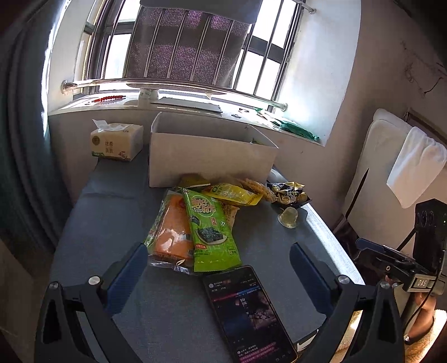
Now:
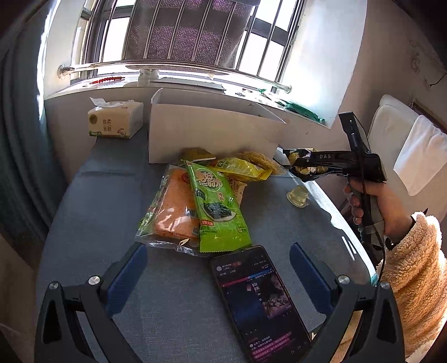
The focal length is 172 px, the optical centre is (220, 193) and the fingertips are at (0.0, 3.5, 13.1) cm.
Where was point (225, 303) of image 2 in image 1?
[215, 316]
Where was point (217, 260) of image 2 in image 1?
[209, 278]
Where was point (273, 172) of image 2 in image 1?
[264, 197]
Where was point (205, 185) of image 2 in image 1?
[199, 212]
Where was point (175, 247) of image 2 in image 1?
[172, 267]
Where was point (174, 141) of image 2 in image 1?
[172, 167]
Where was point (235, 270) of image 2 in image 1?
[225, 287]
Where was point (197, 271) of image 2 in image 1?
[191, 288]
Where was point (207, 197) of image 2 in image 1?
[201, 223]
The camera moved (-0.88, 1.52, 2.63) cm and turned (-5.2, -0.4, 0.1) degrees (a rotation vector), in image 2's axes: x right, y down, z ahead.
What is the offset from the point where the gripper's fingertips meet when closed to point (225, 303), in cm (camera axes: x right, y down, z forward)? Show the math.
Same point in image 1: (215, 316)
Lens distortion: too large to triangulate
Depth ≈ 15.3 cm
Right of the camera ≈ 0.5 cm
Down from the camera ≈ 11.5 cm
Offset = (right, down, depth) - fingertips = (0.5, 11.5, 15.3) - (0.0, 3.5, 13.1) = (0.5, 8.0, 2.2) cm
Between the fingers? no
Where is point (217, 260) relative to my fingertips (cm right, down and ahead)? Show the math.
Same point in image 1: (209, 278)
Lens distortion: small
Without the rotation = (209, 278) rotated by (5.2, 0.4, -0.1) degrees = (211, 259)
Disparity in x = 211 - 217 = -6 px, too small to triangulate
Depth ≈ 18.7 cm
Right of the camera ≈ -0.3 cm
Down from the camera ≈ 7.7 cm
Offset = (right, down, depth) - fingertips = (-0.3, 7.7, 18.7) - (0.0, 3.5, 13.1) = (-0.3, 4.2, 5.6) cm
Between the fingers? no
